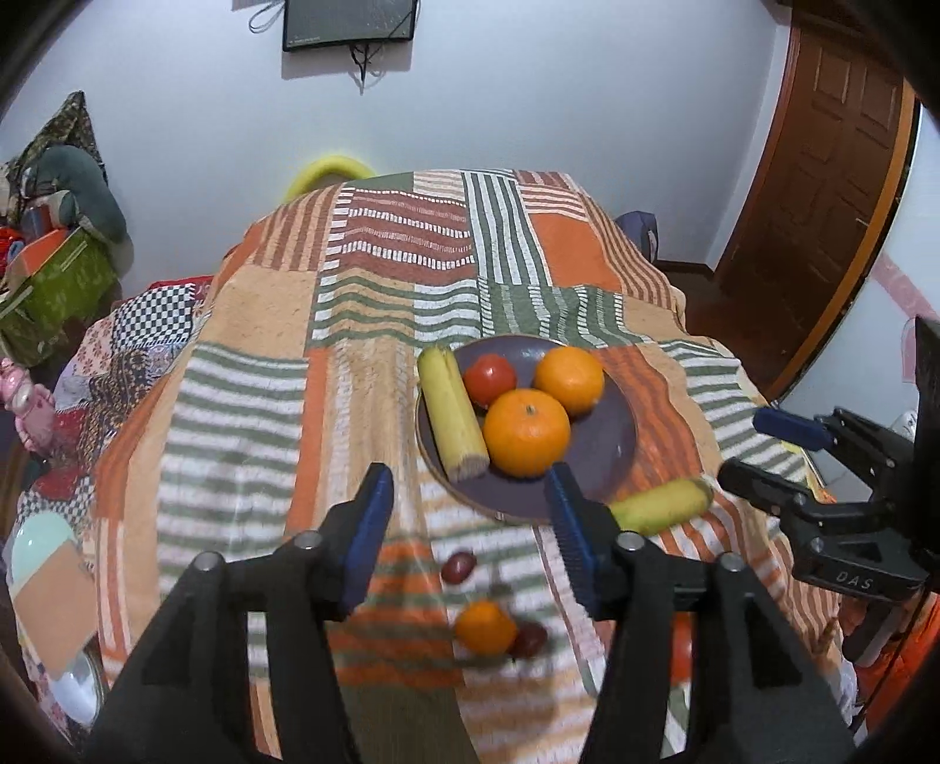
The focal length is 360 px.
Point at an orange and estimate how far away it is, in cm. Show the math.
Location: (527, 428)
Endpoints: (514, 390), (540, 474)
Span in the image = sqrt((540 - 514)^2 + (474 - 390)^2) = 88 px
Real span: about 6.5 cm
Depth = focal length * real span / span in the image = 360 * 6.5 / 88 = 26.6 cm
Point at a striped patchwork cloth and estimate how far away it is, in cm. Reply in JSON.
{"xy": [292, 385], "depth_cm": 30.7}
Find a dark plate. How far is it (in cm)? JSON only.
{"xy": [602, 444], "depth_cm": 29.8}
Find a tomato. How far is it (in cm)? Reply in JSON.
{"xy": [491, 375], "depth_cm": 29.4}
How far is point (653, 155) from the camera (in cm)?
124.7
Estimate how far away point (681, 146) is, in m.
1.220
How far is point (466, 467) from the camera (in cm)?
25.2
